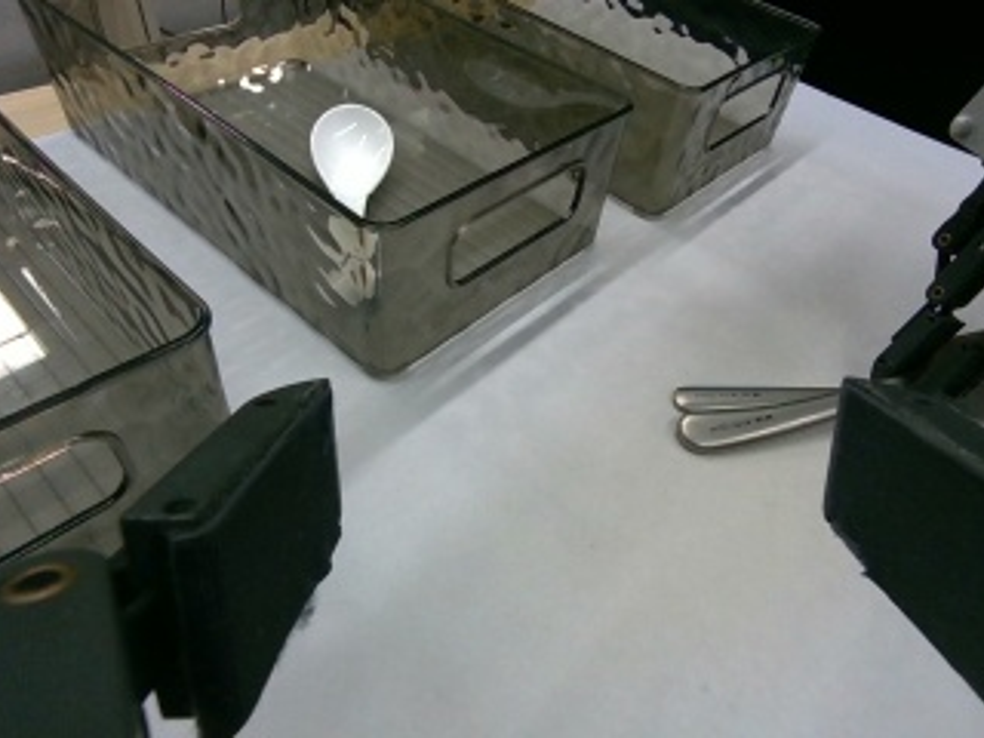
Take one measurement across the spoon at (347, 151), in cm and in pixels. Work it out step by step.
True span ≈ 4.5 cm
Edge pixels: (311, 131), (383, 172)
Apparent span = √((383 − 311)² + (172 − 131)²) = 83 px
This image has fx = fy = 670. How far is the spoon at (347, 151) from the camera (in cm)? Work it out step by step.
Depth = focal length × true span ÷ apparent span = 670 × 4.5 ÷ 83 = 36.3 cm
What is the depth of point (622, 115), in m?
0.290
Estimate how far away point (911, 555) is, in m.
0.082
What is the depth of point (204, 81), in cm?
39.9
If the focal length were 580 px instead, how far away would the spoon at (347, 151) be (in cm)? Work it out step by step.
Depth = focal length × true span ÷ apparent span = 580 × 4.5 ÷ 83 = 31.4 cm
